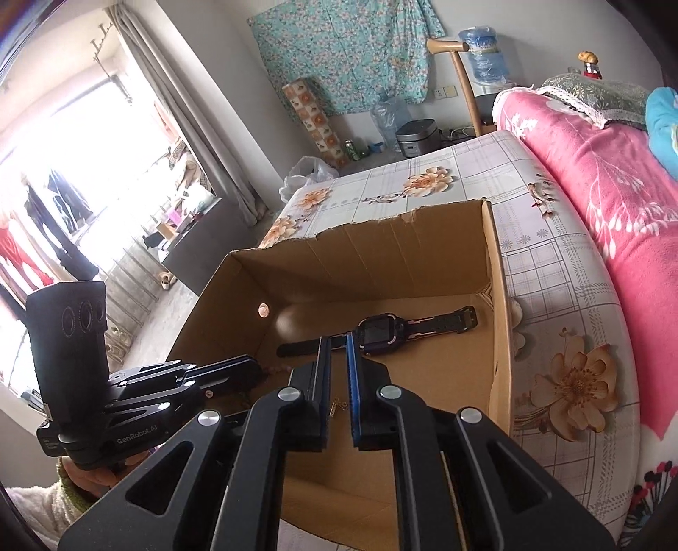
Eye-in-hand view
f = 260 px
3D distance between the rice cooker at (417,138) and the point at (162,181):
7.8 ft.
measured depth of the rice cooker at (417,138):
4.4 ft.
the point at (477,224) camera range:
0.6 ft.
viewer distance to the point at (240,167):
5.5 ft.
